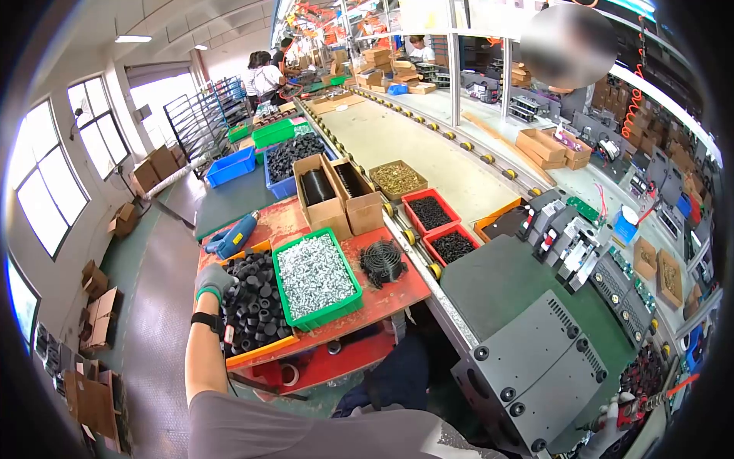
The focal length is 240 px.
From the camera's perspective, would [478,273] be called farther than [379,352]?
No

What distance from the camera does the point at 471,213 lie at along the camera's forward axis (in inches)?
31.18

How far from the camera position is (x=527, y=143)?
79.8 cm

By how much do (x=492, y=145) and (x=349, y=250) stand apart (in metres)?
0.843

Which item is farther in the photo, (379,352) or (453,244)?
(379,352)

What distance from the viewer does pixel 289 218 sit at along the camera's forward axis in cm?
80.7

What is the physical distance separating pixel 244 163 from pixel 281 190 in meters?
0.418

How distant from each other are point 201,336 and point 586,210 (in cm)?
99.7

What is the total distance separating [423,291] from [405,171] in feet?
1.796

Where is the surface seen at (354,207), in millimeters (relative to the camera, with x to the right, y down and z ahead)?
(-33, -59, 625)

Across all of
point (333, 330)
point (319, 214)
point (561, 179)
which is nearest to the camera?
point (333, 330)

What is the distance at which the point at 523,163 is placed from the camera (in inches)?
32.33

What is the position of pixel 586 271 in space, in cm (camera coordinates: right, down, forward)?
(55.2, 10.6, 39.2)

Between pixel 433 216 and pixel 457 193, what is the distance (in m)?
0.192

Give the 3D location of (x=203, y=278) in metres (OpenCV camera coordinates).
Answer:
(-0.338, 0.101, 0.396)

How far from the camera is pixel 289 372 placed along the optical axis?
770 millimetres

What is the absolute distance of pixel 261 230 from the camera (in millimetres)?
800

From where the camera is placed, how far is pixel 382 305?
52.6 centimetres

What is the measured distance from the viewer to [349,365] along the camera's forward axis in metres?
0.816

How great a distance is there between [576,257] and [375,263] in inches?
20.99

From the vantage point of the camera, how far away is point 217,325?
0.346m

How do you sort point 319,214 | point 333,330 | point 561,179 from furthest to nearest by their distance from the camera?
point 561,179 → point 319,214 → point 333,330

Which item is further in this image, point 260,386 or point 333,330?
point 260,386
